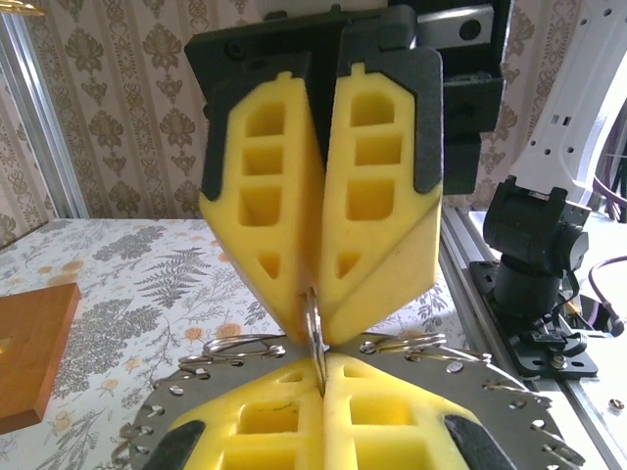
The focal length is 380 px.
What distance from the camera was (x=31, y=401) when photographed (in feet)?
1.074

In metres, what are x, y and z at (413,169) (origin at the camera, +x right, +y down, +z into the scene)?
(0.021, -0.014, 0.083)

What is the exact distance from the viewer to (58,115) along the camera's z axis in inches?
27.90

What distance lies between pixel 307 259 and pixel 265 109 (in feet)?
0.135

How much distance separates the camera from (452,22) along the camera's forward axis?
10.9 cm

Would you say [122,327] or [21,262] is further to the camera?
[21,262]

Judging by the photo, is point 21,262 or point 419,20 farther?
point 21,262

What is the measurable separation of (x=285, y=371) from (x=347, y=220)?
35 mm

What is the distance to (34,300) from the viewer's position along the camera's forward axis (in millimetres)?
463

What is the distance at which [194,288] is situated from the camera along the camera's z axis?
0.507 meters

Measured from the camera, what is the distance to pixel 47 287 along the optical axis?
52.2 centimetres

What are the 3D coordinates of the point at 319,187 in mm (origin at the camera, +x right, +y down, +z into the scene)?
(1, -14, 109)

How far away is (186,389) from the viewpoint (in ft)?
0.399

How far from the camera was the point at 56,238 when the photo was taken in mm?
661

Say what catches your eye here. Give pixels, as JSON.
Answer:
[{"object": "keyring", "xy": [313, 332]}]

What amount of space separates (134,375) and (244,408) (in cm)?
36.2

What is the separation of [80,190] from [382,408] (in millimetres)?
872

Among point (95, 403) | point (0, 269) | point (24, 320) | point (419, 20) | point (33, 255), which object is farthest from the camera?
point (33, 255)
